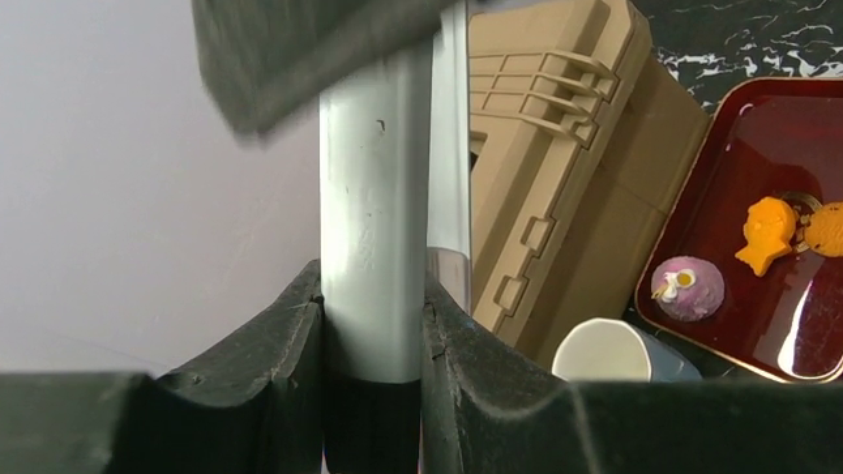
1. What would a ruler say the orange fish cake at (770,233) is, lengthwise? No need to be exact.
63 millimeters
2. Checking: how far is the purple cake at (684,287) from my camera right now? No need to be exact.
465 millimeters
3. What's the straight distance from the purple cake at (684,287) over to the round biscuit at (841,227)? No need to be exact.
116 millimeters
